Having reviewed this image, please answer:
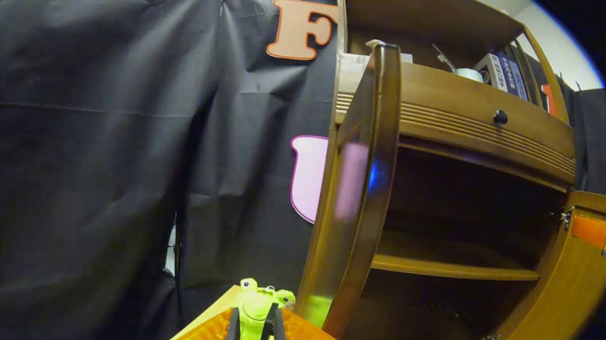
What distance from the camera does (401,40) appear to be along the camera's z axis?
2.222 feet

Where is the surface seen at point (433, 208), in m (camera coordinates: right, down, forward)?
(0.384, 0.110, 0.636)

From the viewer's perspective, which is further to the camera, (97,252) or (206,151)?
(206,151)

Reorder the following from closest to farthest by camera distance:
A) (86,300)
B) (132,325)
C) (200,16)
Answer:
(86,300) → (132,325) → (200,16)

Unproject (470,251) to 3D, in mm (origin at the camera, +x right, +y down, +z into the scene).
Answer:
(417, 199, 468)

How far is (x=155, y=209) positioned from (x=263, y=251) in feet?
1.247

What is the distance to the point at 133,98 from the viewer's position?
39.9 cm

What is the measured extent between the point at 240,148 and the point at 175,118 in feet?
0.704

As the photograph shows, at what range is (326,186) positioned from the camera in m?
0.365

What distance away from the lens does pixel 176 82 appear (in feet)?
1.654

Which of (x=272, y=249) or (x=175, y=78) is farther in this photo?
(x=272, y=249)

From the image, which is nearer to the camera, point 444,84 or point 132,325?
point 444,84

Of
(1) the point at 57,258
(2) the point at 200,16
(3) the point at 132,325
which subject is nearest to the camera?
(1) the point at 57,258

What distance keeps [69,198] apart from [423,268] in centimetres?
61.5

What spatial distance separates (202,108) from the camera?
586 millimetres

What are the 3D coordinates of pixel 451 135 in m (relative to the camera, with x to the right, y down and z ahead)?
(0.219, -0.064, 0.311)

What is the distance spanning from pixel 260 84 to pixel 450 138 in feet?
1.850

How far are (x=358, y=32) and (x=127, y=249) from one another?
96.3cm

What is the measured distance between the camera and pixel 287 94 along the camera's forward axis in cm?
69.8

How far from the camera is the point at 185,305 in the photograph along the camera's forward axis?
2.104 ft

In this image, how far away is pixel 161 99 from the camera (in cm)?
46.3

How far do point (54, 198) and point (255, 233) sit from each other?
0.565 m

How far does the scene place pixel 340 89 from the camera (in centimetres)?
34.5
